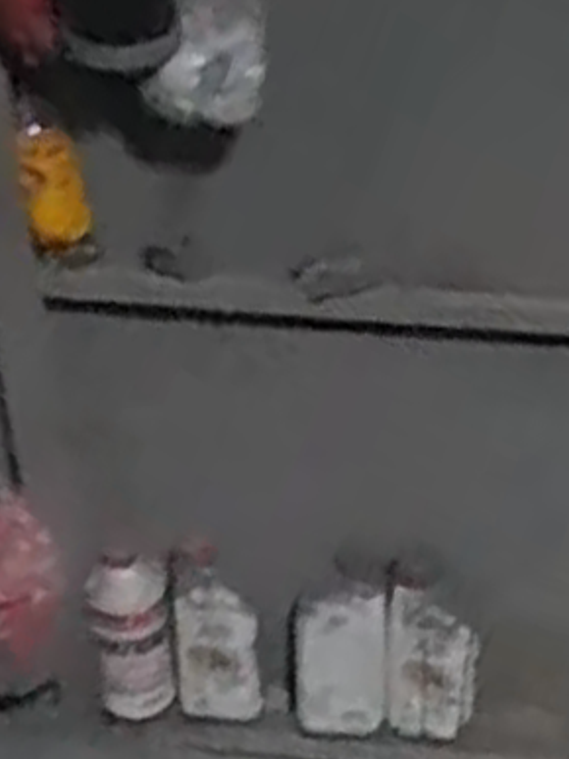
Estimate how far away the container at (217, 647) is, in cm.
163.1
